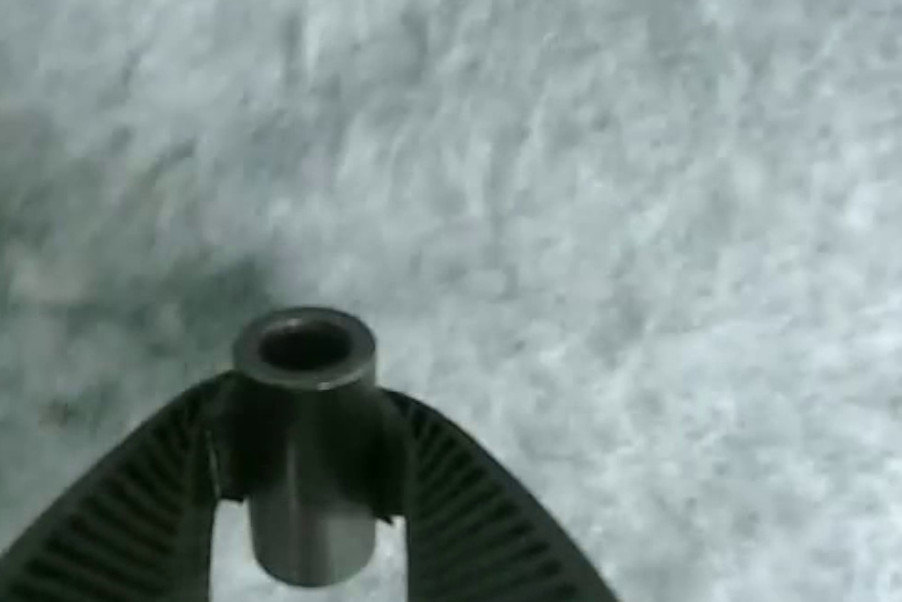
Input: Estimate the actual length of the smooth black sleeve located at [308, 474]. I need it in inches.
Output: Roughly 1.6 in.
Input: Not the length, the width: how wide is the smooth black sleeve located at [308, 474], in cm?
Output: Looks like 2.3 cm.
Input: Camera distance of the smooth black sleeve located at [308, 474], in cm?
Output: Maybe 10.9 cm.
